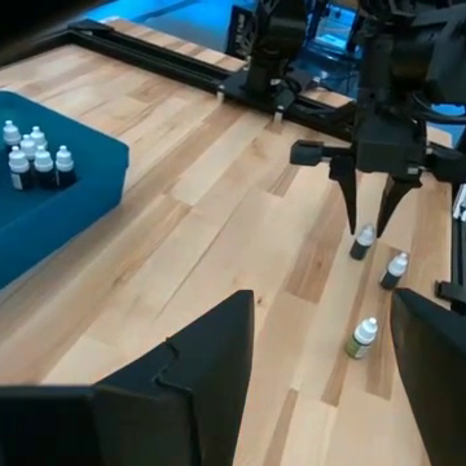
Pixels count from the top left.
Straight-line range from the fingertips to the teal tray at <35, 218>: 14 inches.
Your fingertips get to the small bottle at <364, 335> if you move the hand 2 inches to the right, 6 inches down and 9 inches forward.
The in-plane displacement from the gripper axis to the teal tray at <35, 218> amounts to 9 inches to the left and 2 inches down.
